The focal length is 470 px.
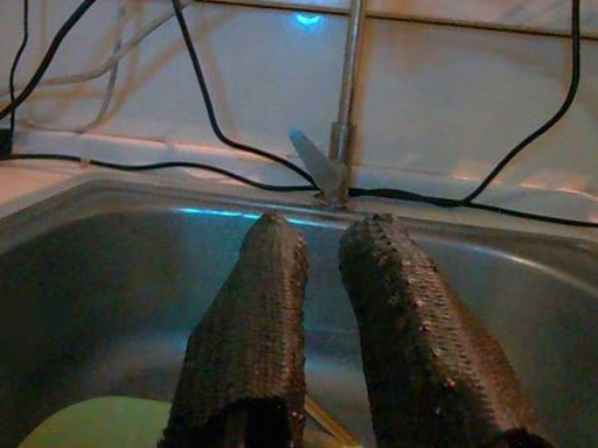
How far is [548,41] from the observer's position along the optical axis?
0.463 metres

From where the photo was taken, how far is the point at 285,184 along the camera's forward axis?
20.78 inches

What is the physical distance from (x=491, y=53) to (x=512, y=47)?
2.1 centimetres

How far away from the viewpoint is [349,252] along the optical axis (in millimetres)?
94

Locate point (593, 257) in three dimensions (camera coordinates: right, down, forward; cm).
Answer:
(27.2, 3.0, 43.2)

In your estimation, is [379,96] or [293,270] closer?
[293,270]

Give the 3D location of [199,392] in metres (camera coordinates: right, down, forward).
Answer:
(-0.013, 0.022, 0.061)

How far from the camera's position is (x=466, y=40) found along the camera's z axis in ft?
1.545

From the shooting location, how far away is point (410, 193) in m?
0.527

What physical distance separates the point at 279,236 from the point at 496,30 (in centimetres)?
47.1

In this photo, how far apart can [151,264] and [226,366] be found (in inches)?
16.88

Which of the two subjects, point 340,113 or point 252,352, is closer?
point 252,352

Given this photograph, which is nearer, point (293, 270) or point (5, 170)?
point (293, 270)

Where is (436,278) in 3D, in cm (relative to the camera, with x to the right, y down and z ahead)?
(2.2, 0.9, 7.6)

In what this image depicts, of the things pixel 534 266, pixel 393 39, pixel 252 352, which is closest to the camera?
pixel 252 352

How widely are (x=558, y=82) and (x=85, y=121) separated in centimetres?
53.4

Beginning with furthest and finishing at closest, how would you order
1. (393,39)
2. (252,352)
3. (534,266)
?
(393,39), (534,266), (252,352)

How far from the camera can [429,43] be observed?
18.78 inches

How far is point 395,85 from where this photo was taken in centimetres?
49.8

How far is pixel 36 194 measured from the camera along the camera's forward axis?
1.491 ft

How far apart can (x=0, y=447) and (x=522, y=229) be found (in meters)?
0.498

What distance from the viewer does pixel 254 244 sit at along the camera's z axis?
0.286 ft

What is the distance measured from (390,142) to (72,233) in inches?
13.28
